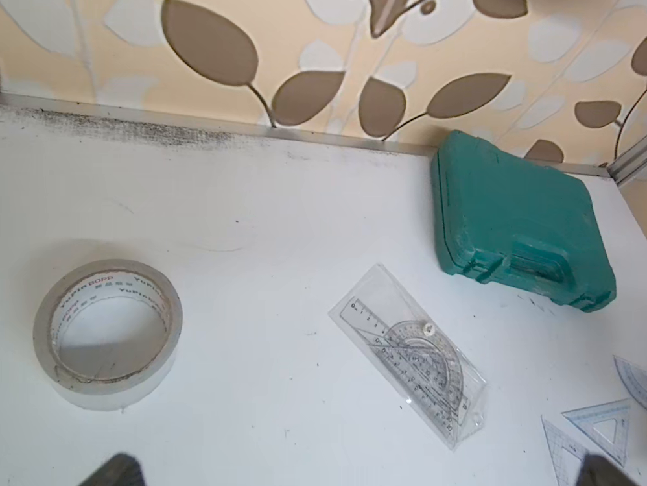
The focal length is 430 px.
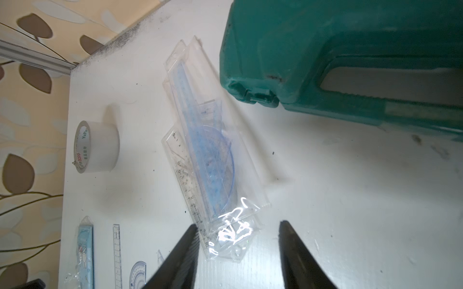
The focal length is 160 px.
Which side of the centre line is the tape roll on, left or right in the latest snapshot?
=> left
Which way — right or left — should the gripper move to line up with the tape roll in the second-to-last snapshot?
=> left
